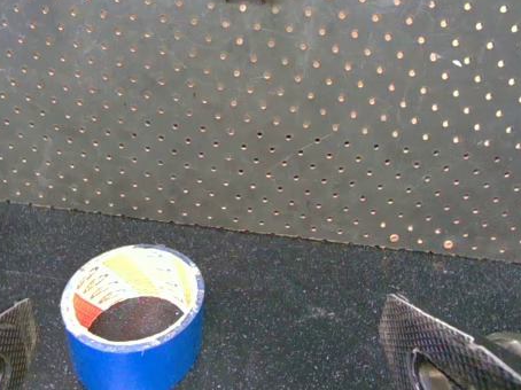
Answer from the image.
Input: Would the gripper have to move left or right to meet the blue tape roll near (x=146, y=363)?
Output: left
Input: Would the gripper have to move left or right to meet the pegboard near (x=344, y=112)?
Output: right
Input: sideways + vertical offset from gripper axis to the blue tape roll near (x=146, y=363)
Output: left by 0.037 m, down by 0.116 m
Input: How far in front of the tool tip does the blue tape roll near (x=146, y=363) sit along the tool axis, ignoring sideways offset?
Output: 0.067 m
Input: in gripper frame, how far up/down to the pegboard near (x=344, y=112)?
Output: down by 0.021 m
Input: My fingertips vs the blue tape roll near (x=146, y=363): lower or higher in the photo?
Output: higher
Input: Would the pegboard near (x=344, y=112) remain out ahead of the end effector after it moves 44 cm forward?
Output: no
